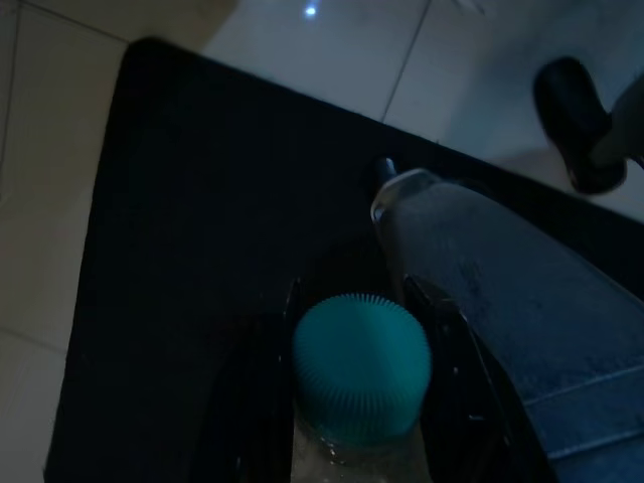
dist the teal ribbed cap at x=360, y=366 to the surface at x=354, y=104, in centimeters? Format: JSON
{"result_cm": 56.5}
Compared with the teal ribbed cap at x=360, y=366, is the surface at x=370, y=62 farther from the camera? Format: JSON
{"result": true}
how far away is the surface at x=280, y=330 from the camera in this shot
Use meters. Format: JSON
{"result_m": 0.081}
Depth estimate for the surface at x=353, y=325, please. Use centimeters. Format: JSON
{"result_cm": 8.0}
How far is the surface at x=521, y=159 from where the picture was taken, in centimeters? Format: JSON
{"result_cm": 58.9}
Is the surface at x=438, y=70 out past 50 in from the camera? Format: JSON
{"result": false}
